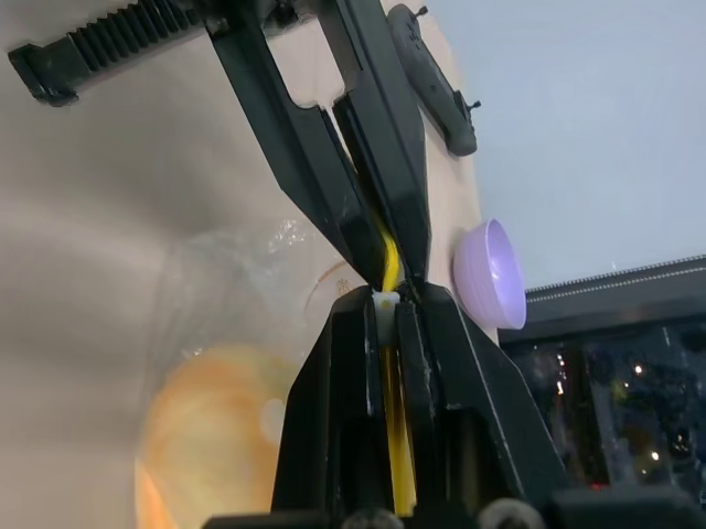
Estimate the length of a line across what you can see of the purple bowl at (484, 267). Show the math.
Actual size ≈ 11.8 cm
Edges: (474, 228), (501, 327)
Size in the image = √((501 - 474)² + (327 - 228)²) = 103 px
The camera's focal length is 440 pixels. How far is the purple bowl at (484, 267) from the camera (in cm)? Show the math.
Depth = focal length × actual size / size in the image = 440 × 11.8 / 103 = 50.4 cm
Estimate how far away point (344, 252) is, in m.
0.10
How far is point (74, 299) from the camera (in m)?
0.16
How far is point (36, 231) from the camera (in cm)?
15.3
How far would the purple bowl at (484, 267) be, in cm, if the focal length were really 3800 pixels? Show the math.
Depth = focal length × actual size / size in the image = 3800 × 11.8 / 103 = 435.3 cm
